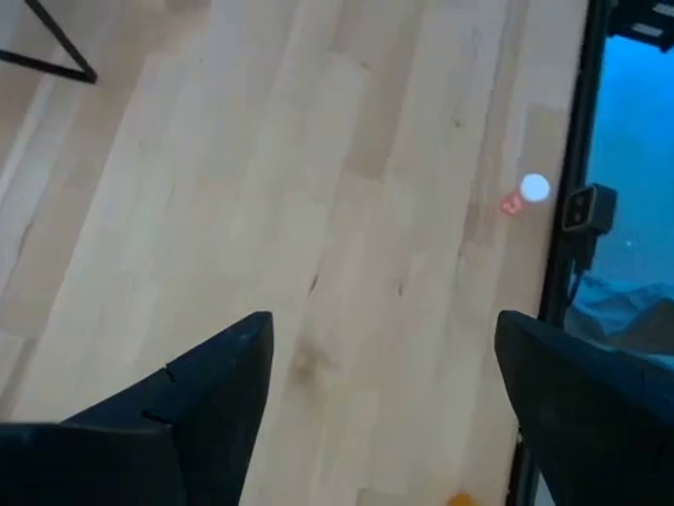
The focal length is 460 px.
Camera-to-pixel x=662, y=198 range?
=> About 57.0 in
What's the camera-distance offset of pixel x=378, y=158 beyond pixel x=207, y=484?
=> About 16.6 in
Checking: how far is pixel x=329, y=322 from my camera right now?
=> About 17.8 in
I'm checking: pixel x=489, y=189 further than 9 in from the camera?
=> Yes
